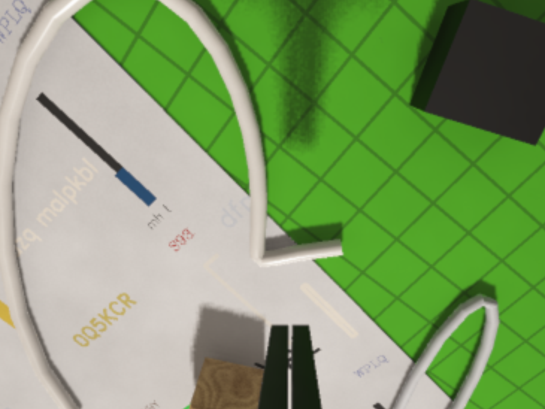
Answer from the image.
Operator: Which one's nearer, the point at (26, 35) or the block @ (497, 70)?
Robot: block @ (497, 70)
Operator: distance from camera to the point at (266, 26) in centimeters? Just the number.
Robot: 13.0
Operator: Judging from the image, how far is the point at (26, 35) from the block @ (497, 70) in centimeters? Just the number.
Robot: 15.3
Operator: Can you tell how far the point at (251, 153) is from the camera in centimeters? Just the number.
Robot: 13.8
